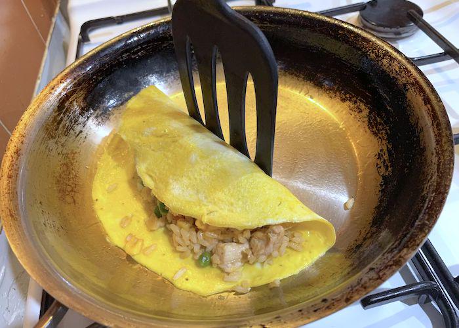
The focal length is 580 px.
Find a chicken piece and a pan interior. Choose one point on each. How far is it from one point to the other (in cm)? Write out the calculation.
Chicken piece: at (230, 255), depth ≈ 34.8 cm
Pan interior: at (311, 159), depth ≈ 39.8 cm
Offset across the image ≈ 8.1 cm
Depth offset = 39.8 - 34.8 = 5.0 cm
Distance = √(offset across the image² + depth offset²) = √(8.1² + 5.0²) = 9.5 cm
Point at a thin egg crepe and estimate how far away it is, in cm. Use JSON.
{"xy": [197, 197], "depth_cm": 35.0}
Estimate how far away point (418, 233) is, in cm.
30.1
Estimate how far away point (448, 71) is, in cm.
44.9
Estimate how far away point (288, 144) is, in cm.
41.0
